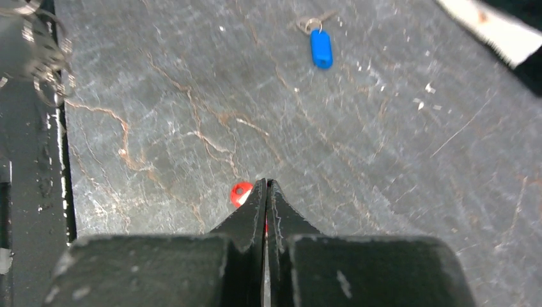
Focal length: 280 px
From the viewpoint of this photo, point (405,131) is 26.7 cm away.
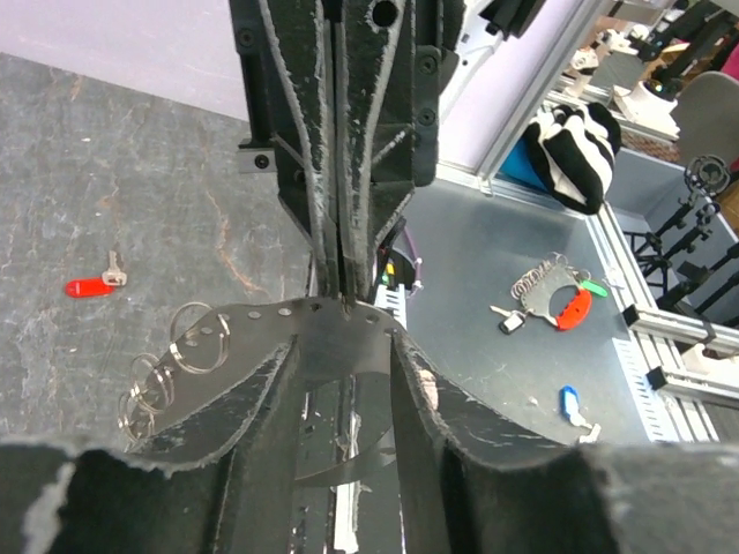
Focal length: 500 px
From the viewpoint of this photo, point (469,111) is 84.5 cm away.
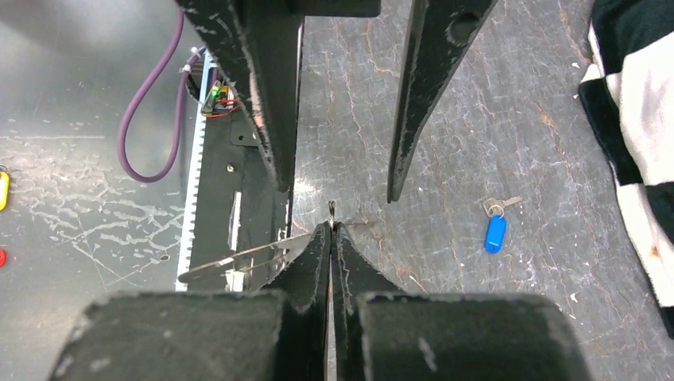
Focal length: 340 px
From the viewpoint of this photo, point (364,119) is 45.1 cm away.
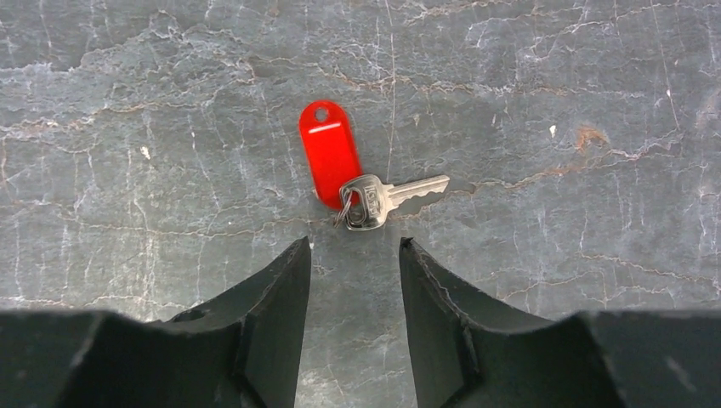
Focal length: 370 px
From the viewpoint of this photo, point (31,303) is 14.8 cm away.
